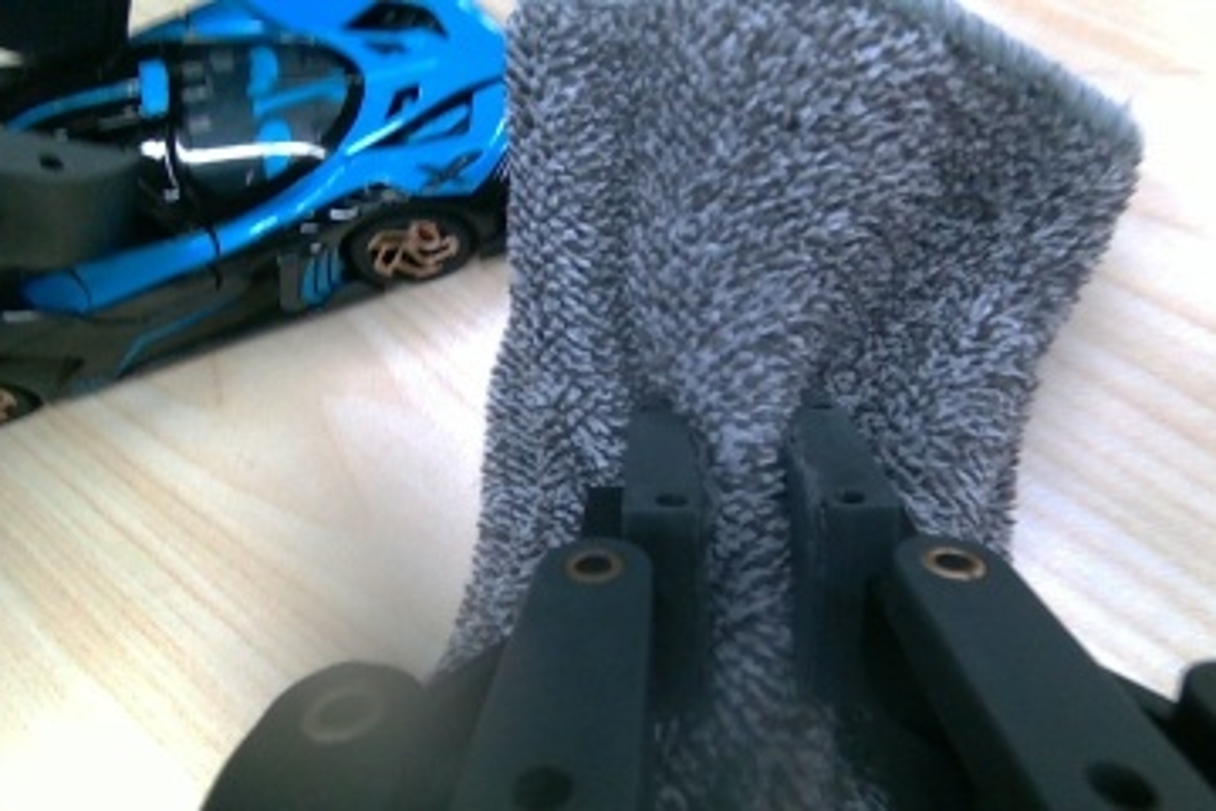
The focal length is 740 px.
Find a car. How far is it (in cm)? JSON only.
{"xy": [234, 174], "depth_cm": 13.0}
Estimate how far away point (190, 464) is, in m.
0.14
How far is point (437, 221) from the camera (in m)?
0.13
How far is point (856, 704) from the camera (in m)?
0.07
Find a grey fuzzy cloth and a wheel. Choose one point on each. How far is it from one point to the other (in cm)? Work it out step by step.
Grey fuzzy cloth: pixel (825, 180), depth ~ 8.0 cm
Wheel: pixel (413, 244), depth ~ 13.7 cm
Difference across the image ~ 6.5 cm
Depth difference = 13.7 - 8.0 = 5.7 cm
Total distance = sqrt(difference across the image**2 + depth difference**2) = sqrt(6.5**2 + 5.7**2) = 8.6 cm
